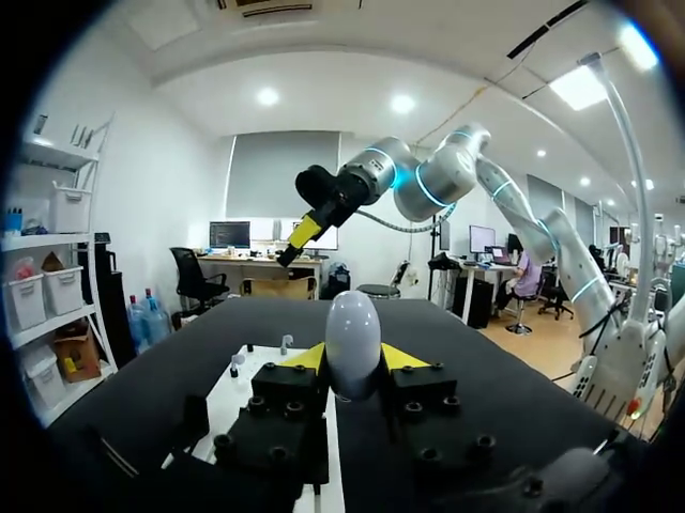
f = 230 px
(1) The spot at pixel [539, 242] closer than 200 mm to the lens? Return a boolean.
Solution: false
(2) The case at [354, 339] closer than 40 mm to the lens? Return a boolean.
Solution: false
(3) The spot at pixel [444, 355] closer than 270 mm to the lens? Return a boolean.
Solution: false
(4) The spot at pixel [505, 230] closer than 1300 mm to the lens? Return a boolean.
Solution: false
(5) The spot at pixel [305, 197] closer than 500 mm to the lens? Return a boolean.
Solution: true
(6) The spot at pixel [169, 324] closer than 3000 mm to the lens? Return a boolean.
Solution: true
